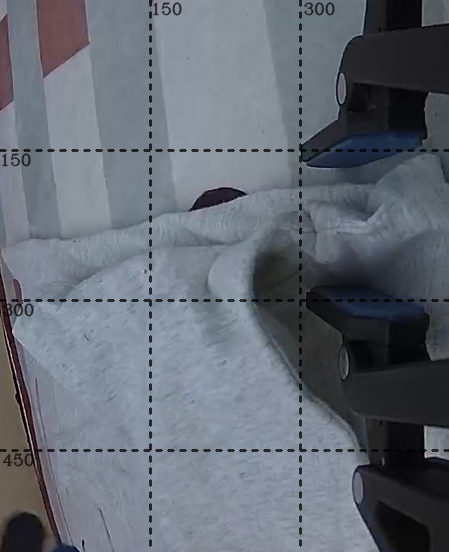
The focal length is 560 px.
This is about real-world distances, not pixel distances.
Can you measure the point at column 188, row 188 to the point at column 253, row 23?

77 millimetres

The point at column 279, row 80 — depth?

185 millimetres

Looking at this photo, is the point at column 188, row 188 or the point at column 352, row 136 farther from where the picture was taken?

the point at column 188, row 188

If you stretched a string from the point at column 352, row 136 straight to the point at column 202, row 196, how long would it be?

134 millimetres

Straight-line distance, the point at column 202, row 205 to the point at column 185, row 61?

61 millimetres

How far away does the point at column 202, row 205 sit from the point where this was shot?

230 millimetres

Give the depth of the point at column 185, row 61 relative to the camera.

223 millimetres

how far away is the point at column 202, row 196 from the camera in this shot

229 millimetres

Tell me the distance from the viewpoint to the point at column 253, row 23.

187 millimetres

